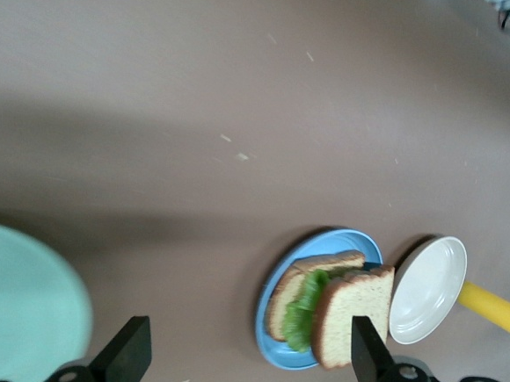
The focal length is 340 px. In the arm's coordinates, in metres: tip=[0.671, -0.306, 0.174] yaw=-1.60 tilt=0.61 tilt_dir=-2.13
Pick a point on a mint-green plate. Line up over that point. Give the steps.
Mint-green plate: pixel (40, 313)
Where the gripper would land: (160, 203)
Error right in the picture: about -0.107 m
Error up in the picture: about -0.066 m
Picture right, in the arm's axes = (cos(yaw), sin(yaw)) = (cos(-1.60), sin(-1.60)) = (-0.029, -1.000)
Picture up, in the arm's axes = (-sin(yaw), cos(yaw)) = (1.000, -0.029)
Move = error right * picture right + error up * picture up = -0.107 * (-0.029, -1.000) + (-0.066) * (1.000, -0.029) = (-0.063, 0.109) m
Target = tip + move = (0.671, -0.306) + (-0.063, 0.109) = (0.608, -0.197) m
Distance to move = sqrt((-0.063)^2 + 0.109^2) = 0.126 m
Lined up before the move (within 0.02 m)? 0.126 >= 0.02, so no
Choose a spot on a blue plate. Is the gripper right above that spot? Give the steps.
Blue plate: pixel (342, 239)
Where the gripper would land: (160, 203)
Error right in the picture: about 0.212 m
Error up in the picture: about -0.097 m
Picture right, in the arm's axes = (cos(yaw), sin(yaw)) = (cos(-1.60), sin(-1.60)) = (-0.029, -1.000)
Picture up, in the arm's axes = (-sin(yaw), cos(yaw)) = (1.000, -0.029)
Move = error right * picture right + error up * picture up = 0.212 * (-0.029, -1.000) + (-0.097) * (1.000, -0.029) = (-0.103, -0.209) m
Target = tip + move = (0.671, -0.306) + (-0.103, -0.209) = (0.568, -0.515) m
Distance to move = sqrt((-0.103)^2 + (-0.209)^2) = 0.233 m
Lined up (within 0.02 m)? 0.233 >= 0.02, so no
